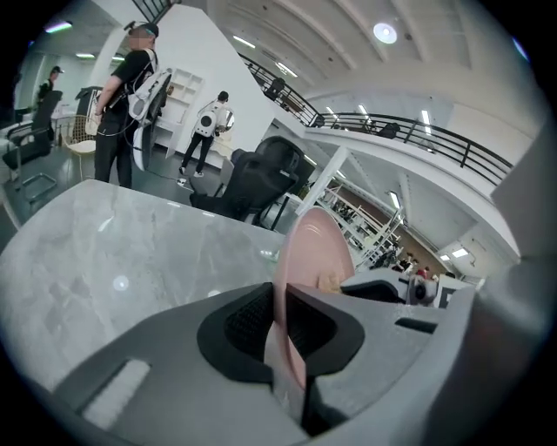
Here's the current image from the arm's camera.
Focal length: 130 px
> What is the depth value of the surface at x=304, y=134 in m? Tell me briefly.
Looks like 4.550 m.
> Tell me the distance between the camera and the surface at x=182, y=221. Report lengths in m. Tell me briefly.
Roughly 0.384 m.
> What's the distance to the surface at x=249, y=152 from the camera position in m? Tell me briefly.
0.579 m, roughly.
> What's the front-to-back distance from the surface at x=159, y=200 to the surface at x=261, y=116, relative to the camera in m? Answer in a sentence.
I'd say 2.347 m.
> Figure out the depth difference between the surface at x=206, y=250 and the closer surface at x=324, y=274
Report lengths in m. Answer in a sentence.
The surface at x=206, y=250 sits 0.193 m further back.
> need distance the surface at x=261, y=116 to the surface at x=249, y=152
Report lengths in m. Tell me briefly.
Around 3.096 m, point to point.
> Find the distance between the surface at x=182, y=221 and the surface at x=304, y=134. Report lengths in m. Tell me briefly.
Estimated: 5.498 m.
